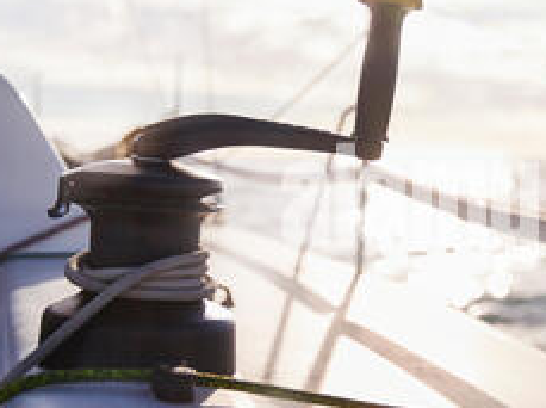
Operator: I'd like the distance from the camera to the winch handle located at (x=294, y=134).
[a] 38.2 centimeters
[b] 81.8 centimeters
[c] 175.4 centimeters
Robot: [b] 81.8 centimeters
